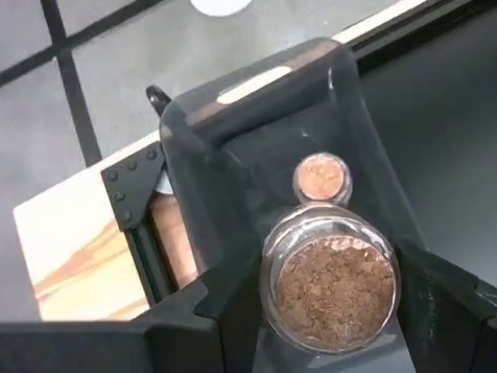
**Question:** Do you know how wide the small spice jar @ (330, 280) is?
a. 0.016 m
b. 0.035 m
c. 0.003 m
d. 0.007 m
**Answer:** b

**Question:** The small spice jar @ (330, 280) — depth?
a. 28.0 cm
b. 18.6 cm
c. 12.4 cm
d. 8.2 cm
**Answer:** d

